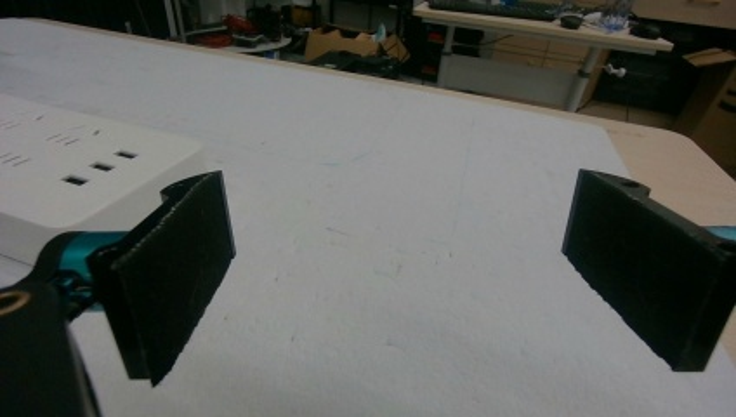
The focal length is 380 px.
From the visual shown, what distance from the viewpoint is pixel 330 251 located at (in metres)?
0.190

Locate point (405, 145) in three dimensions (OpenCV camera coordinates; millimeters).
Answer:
(30, -49, 297)

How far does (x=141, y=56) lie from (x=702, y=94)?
96.63 inches

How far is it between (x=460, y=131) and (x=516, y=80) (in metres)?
1.568

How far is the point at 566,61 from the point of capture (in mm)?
2108

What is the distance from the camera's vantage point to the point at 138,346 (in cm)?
6.1

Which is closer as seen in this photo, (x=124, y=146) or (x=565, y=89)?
(x=124, y=146)

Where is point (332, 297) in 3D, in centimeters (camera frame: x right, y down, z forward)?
(-1.5, 3.9, 16.5)

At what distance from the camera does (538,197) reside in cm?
25.0

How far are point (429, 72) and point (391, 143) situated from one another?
2686 mm

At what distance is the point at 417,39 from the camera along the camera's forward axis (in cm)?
269.8

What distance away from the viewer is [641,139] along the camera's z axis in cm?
39.9

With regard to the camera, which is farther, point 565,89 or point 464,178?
point 565,89

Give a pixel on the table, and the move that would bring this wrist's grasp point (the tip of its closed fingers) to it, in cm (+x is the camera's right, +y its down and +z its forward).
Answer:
(417, 174), offset (2.6, -3.0, 14.8)

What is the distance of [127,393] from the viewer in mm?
124

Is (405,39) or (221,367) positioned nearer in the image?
(221,367)

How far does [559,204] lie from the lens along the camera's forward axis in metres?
0.244

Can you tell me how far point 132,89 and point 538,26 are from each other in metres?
1.215
